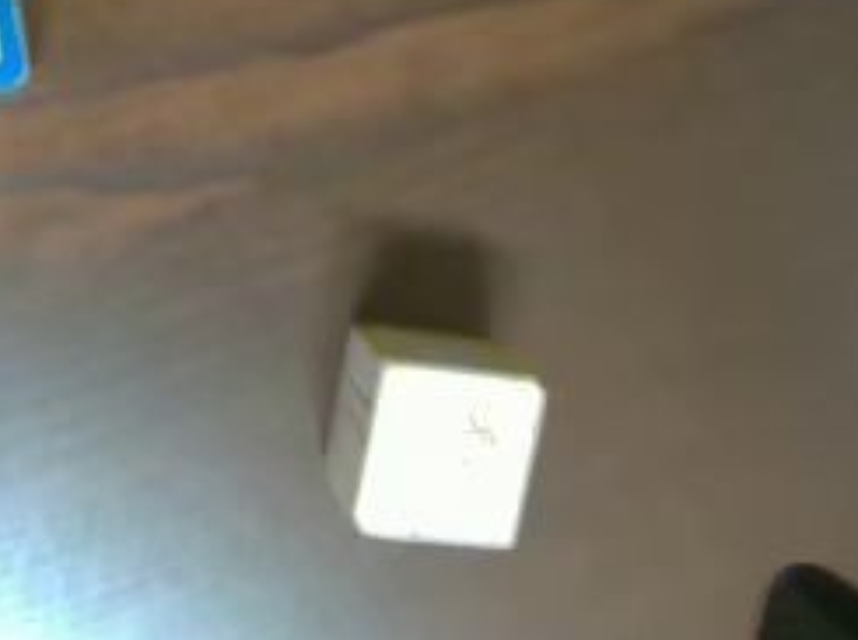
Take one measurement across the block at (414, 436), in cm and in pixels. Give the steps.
Physical size ~ 3.6 cm
Edges: (335, 423), (532, 456)
Apparent size = sqrt((532 - 335)**2 + (456 - 423)**2) = 200 px
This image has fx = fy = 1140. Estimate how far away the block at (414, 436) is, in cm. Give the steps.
Distance from the camera = focal length * physical size / apparent size = 1140 * 3.6 / 200 = 20.5 cm
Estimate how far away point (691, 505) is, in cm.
24.3
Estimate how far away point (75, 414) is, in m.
0.217
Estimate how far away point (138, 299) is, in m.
0.215
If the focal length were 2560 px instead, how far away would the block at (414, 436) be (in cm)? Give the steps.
Distance from the camera = focal length * physical size / apparent size = 2560 * 3.6 / 200 = 46.1 cm
